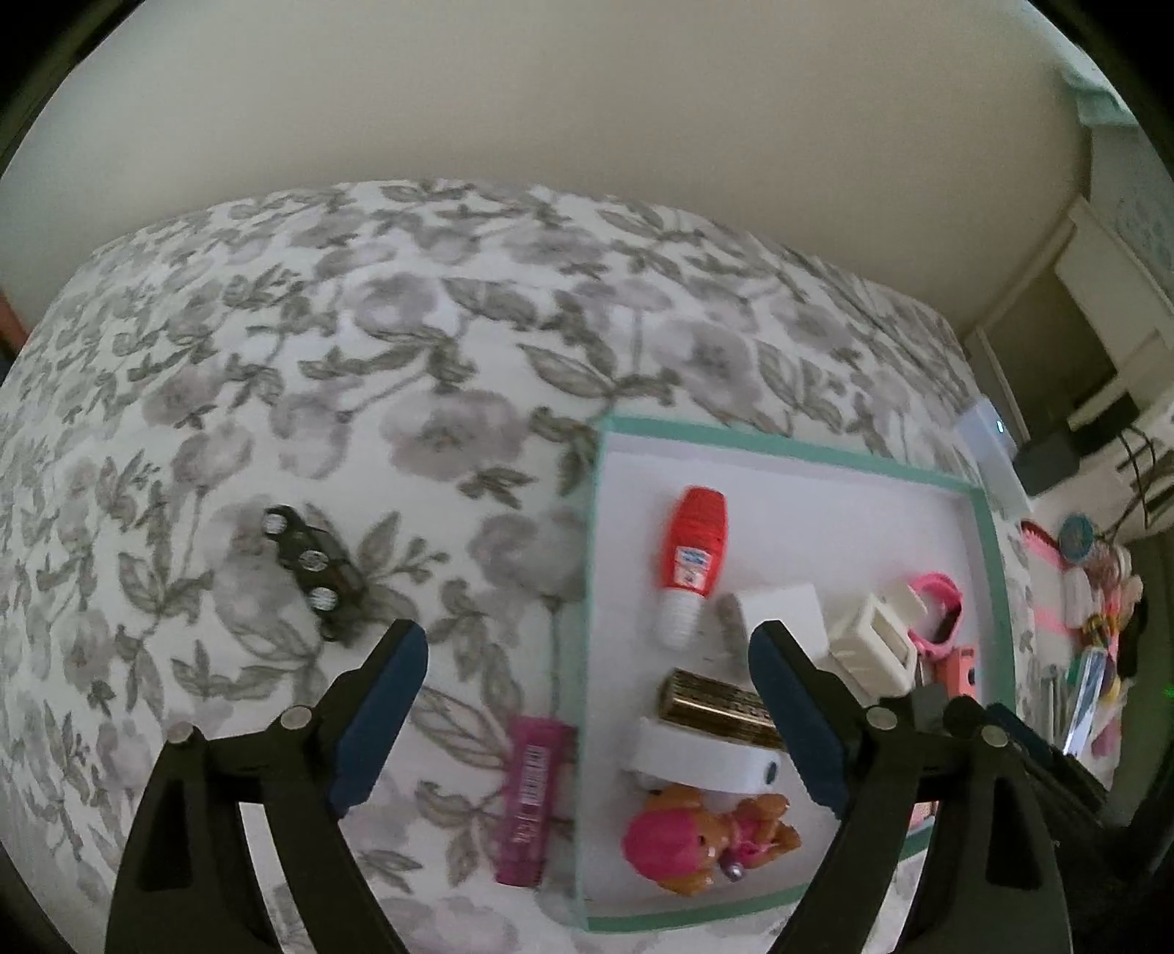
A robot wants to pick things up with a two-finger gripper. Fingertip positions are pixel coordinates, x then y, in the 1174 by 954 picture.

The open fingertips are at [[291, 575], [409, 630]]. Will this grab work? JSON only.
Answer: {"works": false, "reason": "finger_hits_object"}

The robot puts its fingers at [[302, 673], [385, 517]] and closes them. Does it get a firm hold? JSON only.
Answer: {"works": true}

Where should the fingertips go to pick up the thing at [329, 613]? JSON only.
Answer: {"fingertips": [[289, 597], [373, 542]]}

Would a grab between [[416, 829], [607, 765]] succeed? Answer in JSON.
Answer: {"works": false, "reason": "slips"}

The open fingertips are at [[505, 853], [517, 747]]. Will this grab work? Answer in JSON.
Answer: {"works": false, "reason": "too_narrow"}

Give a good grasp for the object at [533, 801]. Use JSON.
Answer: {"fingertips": [[507, 887], [547, 707]]}

